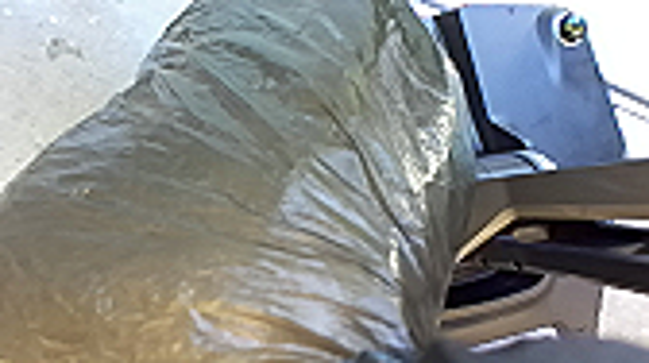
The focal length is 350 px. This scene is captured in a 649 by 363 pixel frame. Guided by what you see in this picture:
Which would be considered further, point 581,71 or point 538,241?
point 581,71

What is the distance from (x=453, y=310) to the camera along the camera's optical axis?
1.379 feet

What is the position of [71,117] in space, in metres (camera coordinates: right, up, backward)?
(-0.480, 0.121, -0.663)

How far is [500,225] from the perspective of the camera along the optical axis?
0.912 feet

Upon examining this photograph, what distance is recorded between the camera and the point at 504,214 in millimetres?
272

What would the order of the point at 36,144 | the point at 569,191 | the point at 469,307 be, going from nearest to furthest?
the point at 569,191, the point at 469,307, the point at 36,144

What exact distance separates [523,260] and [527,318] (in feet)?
0.780

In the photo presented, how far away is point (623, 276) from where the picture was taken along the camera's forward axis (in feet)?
0.662

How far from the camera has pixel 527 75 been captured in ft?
1.788

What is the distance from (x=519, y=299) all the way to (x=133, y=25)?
831 mm

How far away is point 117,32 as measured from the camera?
702mm

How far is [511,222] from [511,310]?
21.8 centimetres

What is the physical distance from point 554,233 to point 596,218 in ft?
0.281

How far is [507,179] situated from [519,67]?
372 mm

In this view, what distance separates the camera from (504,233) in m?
0.290

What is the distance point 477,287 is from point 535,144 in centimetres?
22.8

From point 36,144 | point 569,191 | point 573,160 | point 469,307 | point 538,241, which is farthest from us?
point 36,144

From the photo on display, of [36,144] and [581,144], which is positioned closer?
[581,144]

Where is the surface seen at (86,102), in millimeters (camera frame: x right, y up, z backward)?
(-458, 153, -674)

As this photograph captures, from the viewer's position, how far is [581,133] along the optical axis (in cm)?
53.9

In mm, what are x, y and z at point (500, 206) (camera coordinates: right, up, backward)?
(137, -20, -272)

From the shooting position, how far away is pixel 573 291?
1.547ft

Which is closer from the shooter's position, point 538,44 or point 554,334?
point 554,334
